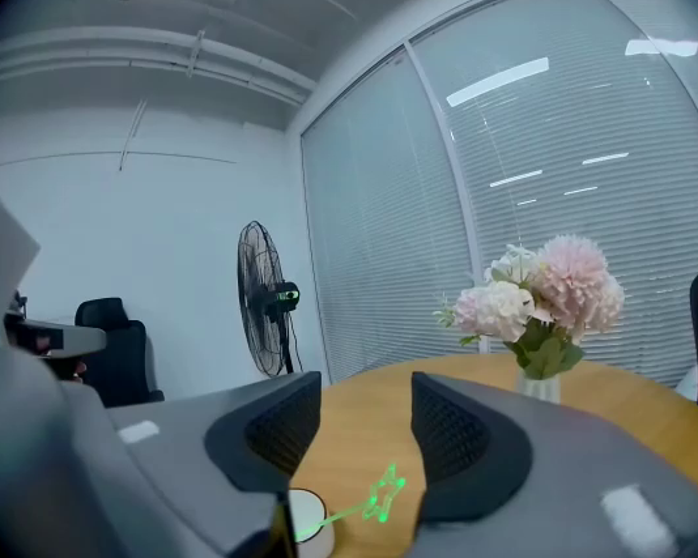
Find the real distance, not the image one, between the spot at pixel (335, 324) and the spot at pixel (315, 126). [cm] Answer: Roughly 161.9 centimetres.
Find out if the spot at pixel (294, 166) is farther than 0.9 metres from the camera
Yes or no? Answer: Yes.
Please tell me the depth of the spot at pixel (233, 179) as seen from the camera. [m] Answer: Roughly 1.424 metres.
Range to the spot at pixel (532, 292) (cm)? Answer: Roughly 12.6 centimetres.
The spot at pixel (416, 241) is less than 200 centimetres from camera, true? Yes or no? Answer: Yes.
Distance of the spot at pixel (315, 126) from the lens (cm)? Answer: Roughly 141.1 centimetres.
